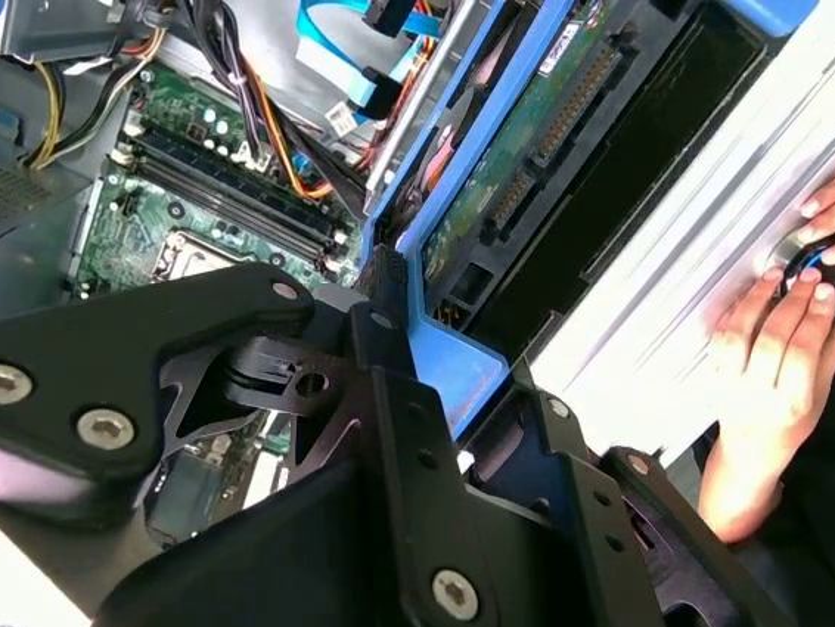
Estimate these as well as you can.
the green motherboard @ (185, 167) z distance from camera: 0.379 metres.
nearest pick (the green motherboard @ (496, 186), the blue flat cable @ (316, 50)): The green motherboard.
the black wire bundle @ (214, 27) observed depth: 0.287 metres.
